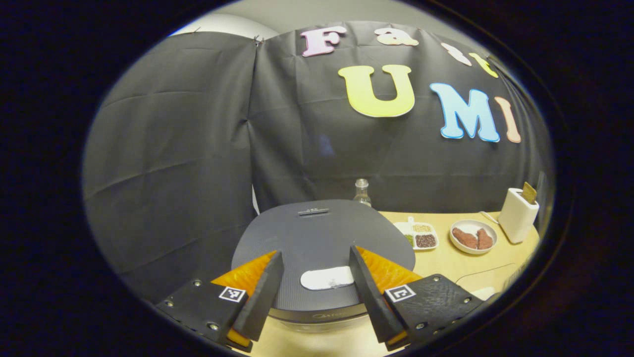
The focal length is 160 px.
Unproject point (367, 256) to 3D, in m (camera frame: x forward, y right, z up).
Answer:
(0.128, 0.048, -0.081)

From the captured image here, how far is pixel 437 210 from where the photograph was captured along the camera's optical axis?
59.5 cm

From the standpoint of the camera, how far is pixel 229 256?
0.671m

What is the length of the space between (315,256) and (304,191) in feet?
2.168

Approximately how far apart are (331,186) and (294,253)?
599mm

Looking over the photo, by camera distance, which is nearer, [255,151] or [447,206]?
[447,206]

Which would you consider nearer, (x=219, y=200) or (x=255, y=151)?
(x=219, y=200)

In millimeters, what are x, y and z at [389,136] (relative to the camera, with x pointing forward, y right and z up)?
(600, 307, 212)

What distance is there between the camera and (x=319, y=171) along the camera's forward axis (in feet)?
2.480

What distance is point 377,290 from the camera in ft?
0.245

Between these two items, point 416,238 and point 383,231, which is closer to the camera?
point 383,231

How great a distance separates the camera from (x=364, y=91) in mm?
582

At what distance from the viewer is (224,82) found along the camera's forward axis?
625 mm

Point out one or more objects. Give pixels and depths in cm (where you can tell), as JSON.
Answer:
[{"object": "white button", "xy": [327, 278], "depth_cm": 12.8}, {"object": "rice cooker", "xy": [321, 232]}]

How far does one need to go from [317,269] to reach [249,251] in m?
0.094

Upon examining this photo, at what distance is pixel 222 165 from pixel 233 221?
338mm

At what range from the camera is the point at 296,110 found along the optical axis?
2.336ft

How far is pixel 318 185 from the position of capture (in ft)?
2.567
